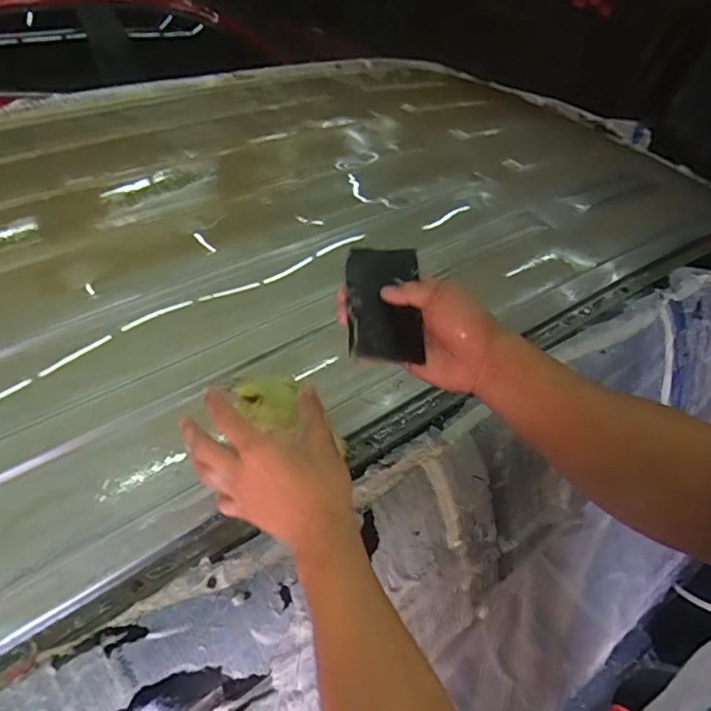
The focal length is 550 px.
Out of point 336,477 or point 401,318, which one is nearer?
point 336,477

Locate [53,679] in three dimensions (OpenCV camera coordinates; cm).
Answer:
(-23.6, 25.3, 42.8)

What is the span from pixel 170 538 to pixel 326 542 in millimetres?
202

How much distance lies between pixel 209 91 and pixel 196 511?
1.150 metres

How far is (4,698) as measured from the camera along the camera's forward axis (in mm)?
416

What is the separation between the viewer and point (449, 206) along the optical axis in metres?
1.076

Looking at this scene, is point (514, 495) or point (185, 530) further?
point (514, 495)

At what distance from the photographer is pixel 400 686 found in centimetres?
33.7

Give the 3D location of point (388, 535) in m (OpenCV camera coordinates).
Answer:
(0.035, 0.187, 0.569)

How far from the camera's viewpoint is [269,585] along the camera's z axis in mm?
503

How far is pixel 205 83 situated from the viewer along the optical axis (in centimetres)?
134.0

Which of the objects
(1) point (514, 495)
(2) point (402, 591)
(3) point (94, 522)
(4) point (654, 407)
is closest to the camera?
(4) point (654, 407)

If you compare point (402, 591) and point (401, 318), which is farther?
point (402, 591)

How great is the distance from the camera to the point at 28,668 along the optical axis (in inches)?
17.25

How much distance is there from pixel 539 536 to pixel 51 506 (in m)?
0.598

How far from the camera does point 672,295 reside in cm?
92.6

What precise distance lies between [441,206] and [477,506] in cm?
64.4

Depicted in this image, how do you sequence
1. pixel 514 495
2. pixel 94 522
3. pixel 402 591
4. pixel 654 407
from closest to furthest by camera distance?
pixel 654 407 → pixel 94 522 → pixel 402 591 → pixel 514 495

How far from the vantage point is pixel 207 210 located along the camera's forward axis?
3.022 feet

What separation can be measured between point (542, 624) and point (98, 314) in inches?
30.73

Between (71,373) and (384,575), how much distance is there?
0.406 meters

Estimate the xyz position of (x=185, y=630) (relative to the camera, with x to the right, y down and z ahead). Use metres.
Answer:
(-0.145, 0.234, 0.467)

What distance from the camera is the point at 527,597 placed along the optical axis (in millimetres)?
779
